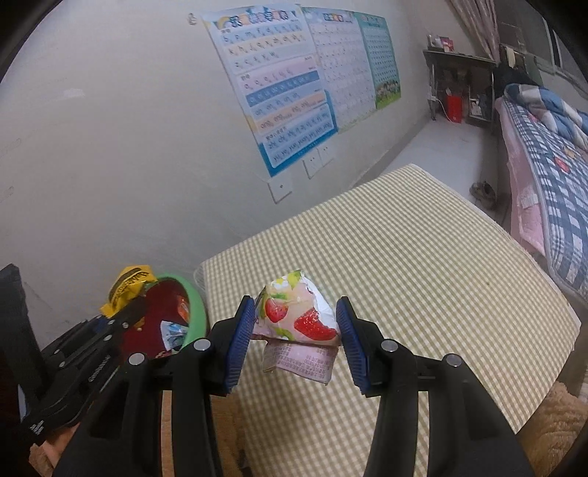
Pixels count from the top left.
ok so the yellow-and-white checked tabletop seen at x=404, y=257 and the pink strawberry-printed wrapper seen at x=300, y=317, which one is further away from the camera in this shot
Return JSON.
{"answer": "yellow-and-white checked tabletop"}
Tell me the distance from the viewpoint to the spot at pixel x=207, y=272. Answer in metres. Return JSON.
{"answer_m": 0.430}
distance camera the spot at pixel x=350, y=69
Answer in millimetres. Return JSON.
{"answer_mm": 760}
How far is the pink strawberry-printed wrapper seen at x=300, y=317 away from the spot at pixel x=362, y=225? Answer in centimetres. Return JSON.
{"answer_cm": 32.2}
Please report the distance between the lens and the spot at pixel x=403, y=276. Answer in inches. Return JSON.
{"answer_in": 12.1}
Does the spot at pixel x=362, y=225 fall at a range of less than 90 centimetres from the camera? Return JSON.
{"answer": true}
